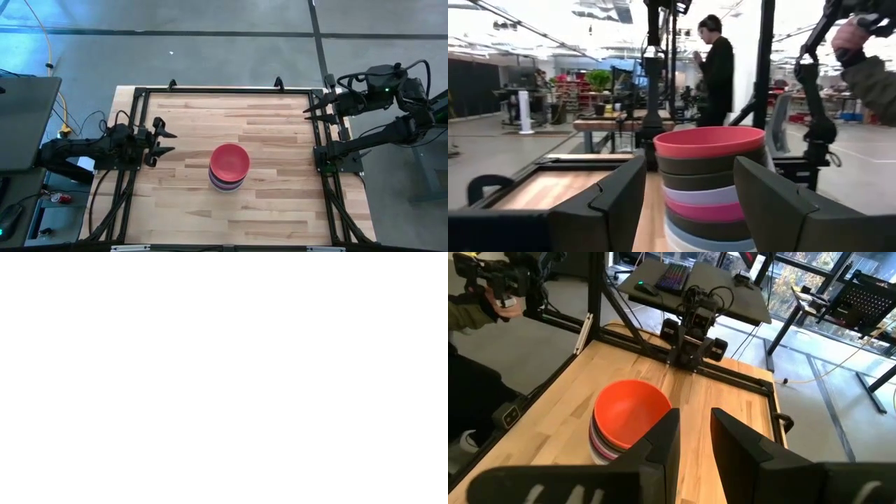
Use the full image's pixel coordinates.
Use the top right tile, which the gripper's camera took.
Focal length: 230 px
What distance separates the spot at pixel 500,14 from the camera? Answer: ~482.3cm
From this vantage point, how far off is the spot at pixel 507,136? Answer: ~440.8cm
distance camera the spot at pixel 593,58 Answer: ~549.9cm
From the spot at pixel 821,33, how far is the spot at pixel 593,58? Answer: ~552.5cm
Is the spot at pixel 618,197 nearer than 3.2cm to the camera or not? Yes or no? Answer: no
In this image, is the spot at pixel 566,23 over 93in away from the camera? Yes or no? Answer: yes
